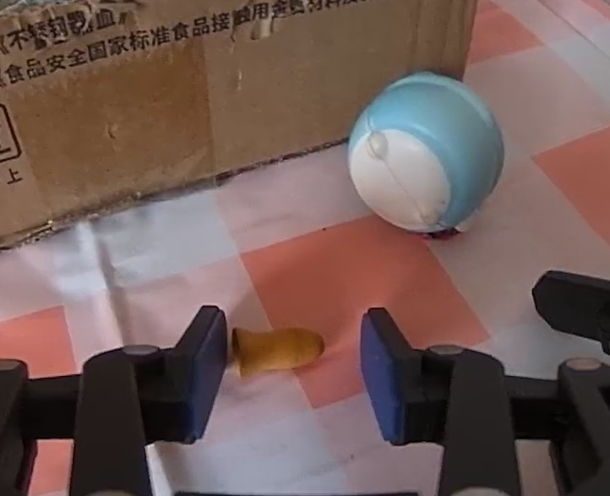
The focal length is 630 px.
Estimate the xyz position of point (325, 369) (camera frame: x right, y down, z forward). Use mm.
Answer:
(6, 33, 167)

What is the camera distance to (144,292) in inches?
7.12

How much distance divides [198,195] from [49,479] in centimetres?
10.4

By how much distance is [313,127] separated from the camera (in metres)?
0.204

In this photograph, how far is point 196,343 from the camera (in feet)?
0.391

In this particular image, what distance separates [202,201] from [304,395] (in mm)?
77

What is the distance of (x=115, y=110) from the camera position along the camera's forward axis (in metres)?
0.166

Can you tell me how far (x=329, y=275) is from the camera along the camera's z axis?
187 millimetres

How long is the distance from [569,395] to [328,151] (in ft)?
0.482

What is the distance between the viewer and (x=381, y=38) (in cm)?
18.8

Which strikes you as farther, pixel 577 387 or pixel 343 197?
pixel 343 197

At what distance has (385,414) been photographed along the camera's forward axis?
0.372 feet

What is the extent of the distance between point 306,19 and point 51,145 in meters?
0.081

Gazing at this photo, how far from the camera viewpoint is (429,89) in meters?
0.175

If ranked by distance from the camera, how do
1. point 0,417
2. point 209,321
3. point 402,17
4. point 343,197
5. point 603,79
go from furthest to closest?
1. point 603,79
2. point 343,197
3. point 402,17
4. point 209,321
5. point 0,417

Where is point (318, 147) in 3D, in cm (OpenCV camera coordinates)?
(0.5, -3.5, 21.7)

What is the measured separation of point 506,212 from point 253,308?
0.090m

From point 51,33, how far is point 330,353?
4.38 inches

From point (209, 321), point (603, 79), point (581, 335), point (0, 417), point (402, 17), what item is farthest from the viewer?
point (603, 79)

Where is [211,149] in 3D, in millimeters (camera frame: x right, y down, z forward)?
(-29, -30, 193)

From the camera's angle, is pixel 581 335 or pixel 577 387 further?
pixel 581 335

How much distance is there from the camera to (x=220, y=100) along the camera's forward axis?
18.0 cm

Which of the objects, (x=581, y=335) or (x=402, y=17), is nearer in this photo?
(x=581, y=335)
